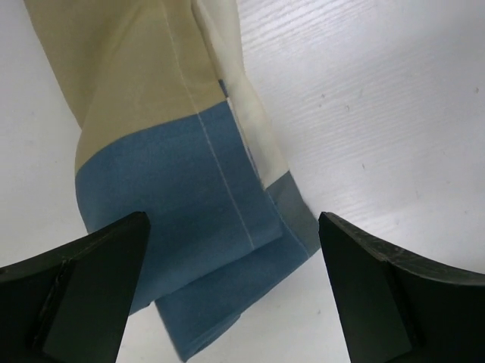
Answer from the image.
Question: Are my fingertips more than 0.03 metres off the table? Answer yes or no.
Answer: Yes.

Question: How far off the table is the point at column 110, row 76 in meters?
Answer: 0.032

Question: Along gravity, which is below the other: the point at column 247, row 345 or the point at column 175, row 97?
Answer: point at column 247, row 345

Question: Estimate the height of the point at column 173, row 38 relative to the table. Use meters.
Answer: 0.019

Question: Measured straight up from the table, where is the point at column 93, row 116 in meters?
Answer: 0.041

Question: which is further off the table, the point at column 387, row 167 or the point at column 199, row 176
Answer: point at column 199, row 176

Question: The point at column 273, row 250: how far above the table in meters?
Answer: 0.032

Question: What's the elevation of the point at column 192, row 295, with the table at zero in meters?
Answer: 0.062

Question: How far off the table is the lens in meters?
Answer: 0.209

